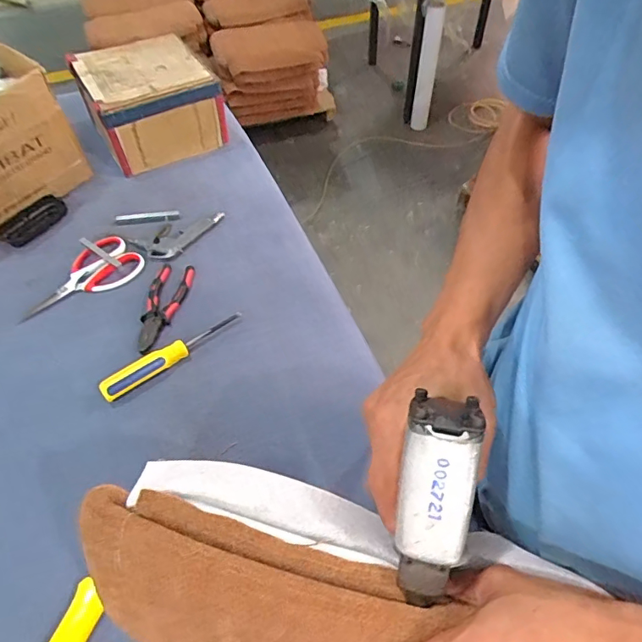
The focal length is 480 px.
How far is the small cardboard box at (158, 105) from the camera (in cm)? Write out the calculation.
Edge pixels: (91, 121), (219, 80)
Actual span across the line of sight ≈ 25.3 cm
Span in the image = sqrt((219 - 91)^2 + (121 - 80)^2) = 134 px
Depth = focal length * actual span / span in the image = 480 * 25.3 / 134 = 90.6 cm
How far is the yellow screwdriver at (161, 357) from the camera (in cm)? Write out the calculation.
Edge pixels: (101, 395), (238, 312)
Actual span across the line of sight ≈ 21.1 cm
Span in the image = sqrt((238 - 101)^2 + (395 - 312)^2) = 160 px
Depth = focal length * actual span / span in the image = 480 * 21.1 / 160 = 63.3 cm
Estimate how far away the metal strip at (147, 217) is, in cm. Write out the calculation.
Edge pixels: (114, 220), (180, 214)
Actual span across the line of sight ≈ 11.0 cm
Span in the image = sqrt((180 - 114)^2 + (220 - 214)^2) = 66 px
Depth = focal length * actual span / span in the image = 480 * 11.0 / 66 = 80.0 cm
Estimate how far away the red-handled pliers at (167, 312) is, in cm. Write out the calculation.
Edge pixels: (191, 265), (138, 352)
Actual span across the line of sight ≈ 14.5 cm
Span in the image = sqrt((191 - 138)^2 + (352 - 265)^2) = 102 px
Depth = focal length * actual span / span in the image = 480 * 14.5 / 102 = 68.2 cm
